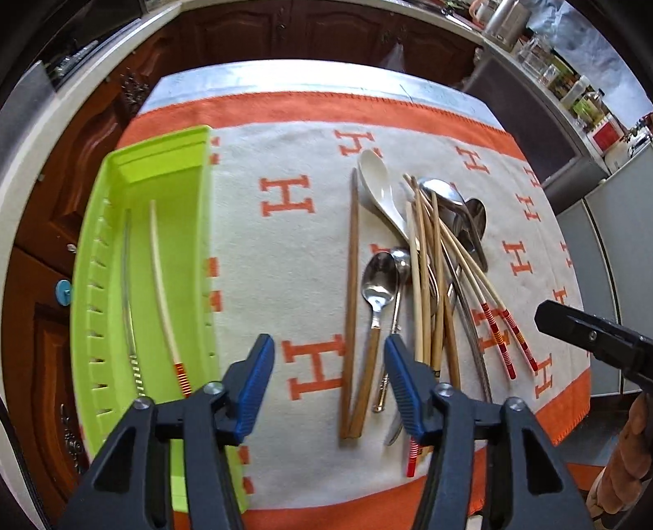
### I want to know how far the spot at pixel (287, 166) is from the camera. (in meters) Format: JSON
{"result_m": 0.237}

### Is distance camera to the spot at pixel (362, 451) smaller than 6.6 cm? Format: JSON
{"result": false}

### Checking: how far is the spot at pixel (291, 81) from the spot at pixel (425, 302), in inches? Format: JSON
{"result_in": 13.8}

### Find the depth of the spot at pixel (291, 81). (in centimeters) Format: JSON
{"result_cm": 30.5}

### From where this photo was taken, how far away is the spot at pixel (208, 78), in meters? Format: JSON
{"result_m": 0.295}

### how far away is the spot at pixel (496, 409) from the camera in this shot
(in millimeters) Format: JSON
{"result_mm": 64}

